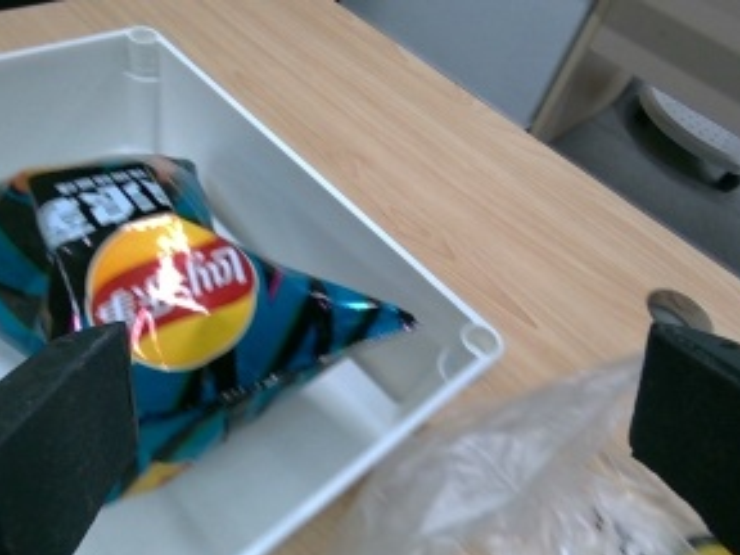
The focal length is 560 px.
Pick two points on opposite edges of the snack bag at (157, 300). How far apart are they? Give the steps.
Physical size ≈ 13.0 cm
Opposite edges: (25, 172), (266, 407)
Size in pixels = √((266 - 25)² + (407 - 172)²) = 337 px
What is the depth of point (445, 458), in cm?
20.8
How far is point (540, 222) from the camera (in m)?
0.434
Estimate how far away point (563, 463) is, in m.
0.230
